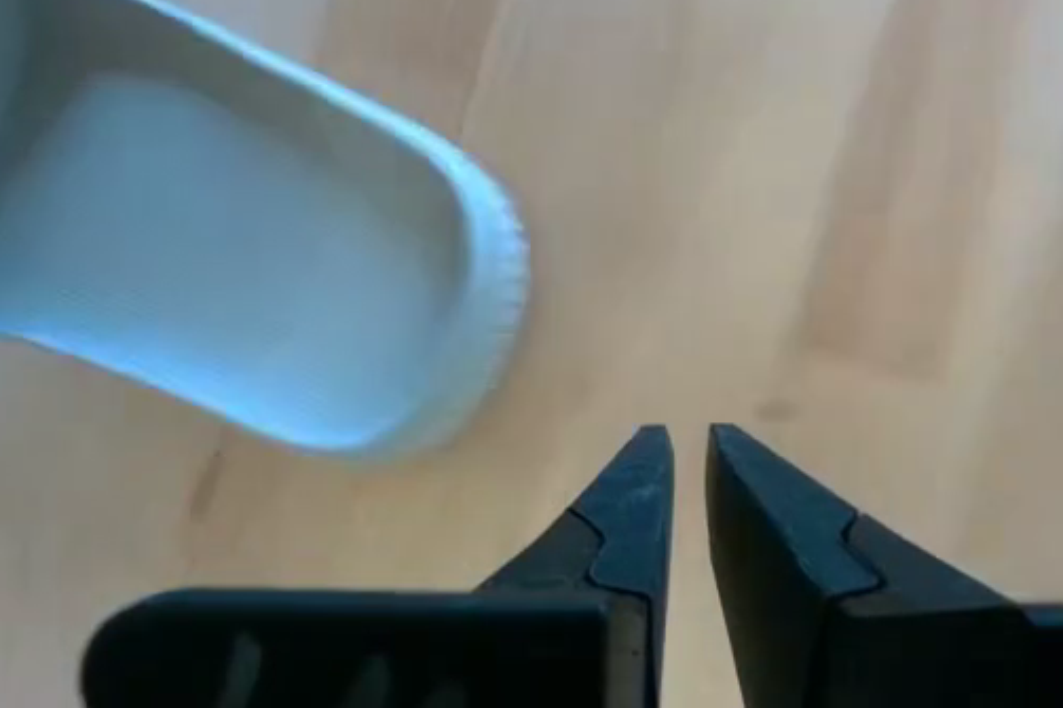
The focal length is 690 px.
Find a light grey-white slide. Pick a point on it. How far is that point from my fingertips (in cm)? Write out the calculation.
Where the fingertips would meet: at (667, 456), depth: about 11.0 cm
Light grey-white slide: at (201, 222), depth: about 18.2 cm
Ahead = object depth - fingertip depth = 18.2 - 11.0 = 7.2 cm
Right of the fingertips: about -11.8 cm
Down from the fingertips: about -5.0 cm
Straight-line distance = sqrt(ahead^2 + right^2 + down^2) = sqrt(7.2^2 + (-11.8)^2 + (-5.0)^2) = 14.7 cm
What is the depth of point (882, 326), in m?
0.153
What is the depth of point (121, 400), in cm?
19.0
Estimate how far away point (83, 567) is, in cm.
19.1
